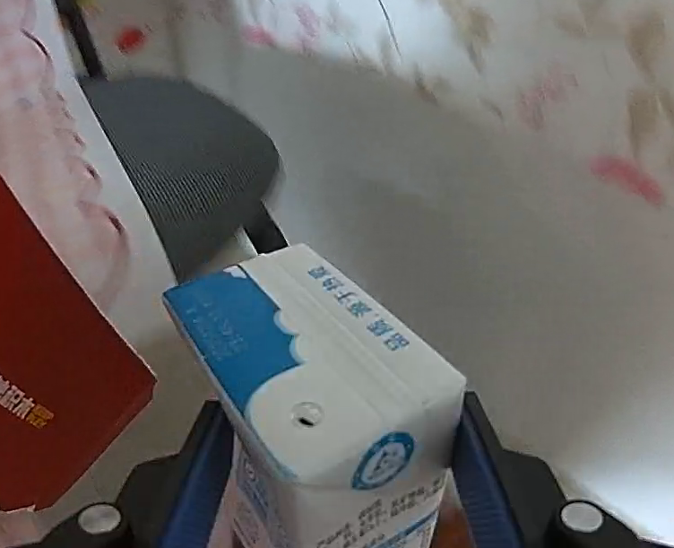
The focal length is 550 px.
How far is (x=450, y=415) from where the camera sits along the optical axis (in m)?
0.102

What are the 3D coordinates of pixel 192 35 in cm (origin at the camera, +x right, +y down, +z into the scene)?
(-23.1, -38.2, 80.6)

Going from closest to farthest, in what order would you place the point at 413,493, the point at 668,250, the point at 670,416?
the point at 413,493, the point at 668,250, the point at 670,416

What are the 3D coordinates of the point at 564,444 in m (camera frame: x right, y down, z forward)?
(0.282, 0.211, 0.623)

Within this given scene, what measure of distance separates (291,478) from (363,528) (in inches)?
1.17

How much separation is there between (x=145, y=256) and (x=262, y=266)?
16.4 cm

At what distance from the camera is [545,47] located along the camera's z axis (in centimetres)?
40.9

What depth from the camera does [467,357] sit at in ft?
2.257

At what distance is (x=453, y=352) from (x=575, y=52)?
1.390 ft

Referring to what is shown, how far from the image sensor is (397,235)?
676 millimetres

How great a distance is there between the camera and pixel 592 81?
1.287 feet

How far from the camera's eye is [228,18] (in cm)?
71.5

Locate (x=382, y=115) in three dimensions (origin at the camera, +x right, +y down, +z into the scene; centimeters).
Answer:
(5.0, -17.6, 59.5)

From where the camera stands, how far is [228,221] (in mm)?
306

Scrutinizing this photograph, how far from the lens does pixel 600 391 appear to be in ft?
1.771

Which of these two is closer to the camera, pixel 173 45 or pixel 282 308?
pixel 282 308

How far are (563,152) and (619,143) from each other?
0.058 m

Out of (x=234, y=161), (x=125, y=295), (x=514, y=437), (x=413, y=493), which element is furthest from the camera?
(x=514, y=437)

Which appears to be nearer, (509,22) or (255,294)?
(255,294)

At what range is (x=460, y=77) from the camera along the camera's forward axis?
0.491 meters

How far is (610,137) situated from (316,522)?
1.366 ft

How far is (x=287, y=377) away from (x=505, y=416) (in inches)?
25.62

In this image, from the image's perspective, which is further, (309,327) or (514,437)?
(514,437)
